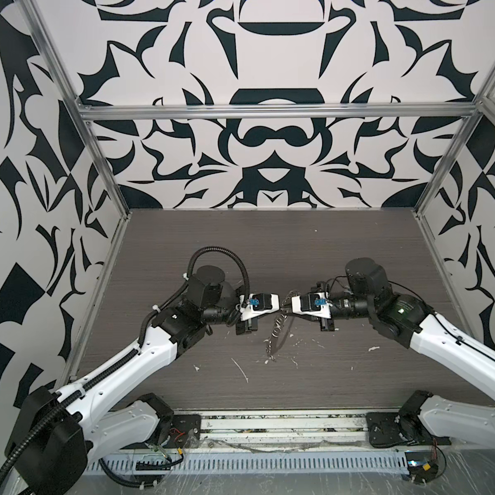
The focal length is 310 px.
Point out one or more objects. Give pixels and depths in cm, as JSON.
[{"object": "white slotted cable duct", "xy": [252, 463], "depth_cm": 71.7}]
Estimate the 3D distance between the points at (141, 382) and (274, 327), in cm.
30.4
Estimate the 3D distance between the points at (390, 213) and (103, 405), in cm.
114.8
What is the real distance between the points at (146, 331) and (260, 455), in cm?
43.7
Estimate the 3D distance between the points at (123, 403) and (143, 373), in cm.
5.1
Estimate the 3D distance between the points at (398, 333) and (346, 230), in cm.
69.1
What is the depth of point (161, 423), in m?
0.650
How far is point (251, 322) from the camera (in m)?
0.652
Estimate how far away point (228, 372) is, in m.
0.849
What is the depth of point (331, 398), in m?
0.807
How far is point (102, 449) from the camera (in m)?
0.522
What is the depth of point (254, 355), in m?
0.873
